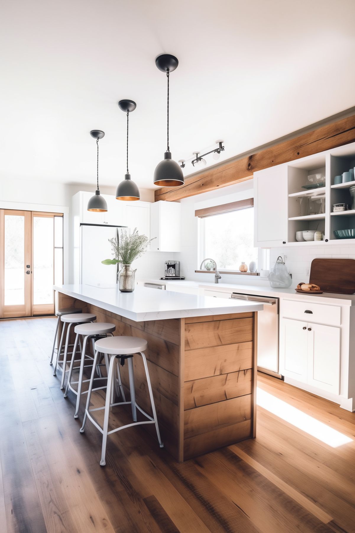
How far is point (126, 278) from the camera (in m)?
3.17
